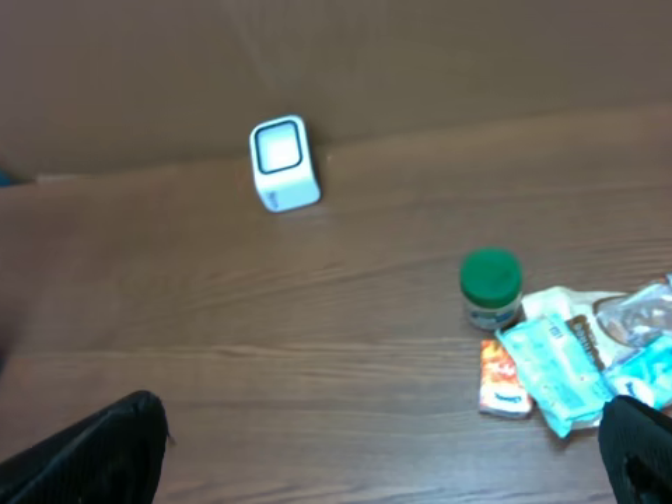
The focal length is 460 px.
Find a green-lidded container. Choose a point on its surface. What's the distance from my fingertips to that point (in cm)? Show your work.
Where the fingertips would meet: pixel (385, 416), depth ≈ 9.5 cm
Green-lidded container: pixel (492, 268), depth ≈ 48.8 cm
Forward = object depth - fingertip depth = 48.8 - 9.5 = 39.3 cm
Right of the fingertips ≈ 11.3 cm
Down from the fingertips ≈ -1.5 cm
Total distance = √(forward² + right² + down²) = √(39.3² + 11.3² + (-1.5)²) = 40.9 cm
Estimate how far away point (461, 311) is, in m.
0.559
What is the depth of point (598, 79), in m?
0.653
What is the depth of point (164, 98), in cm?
74.4
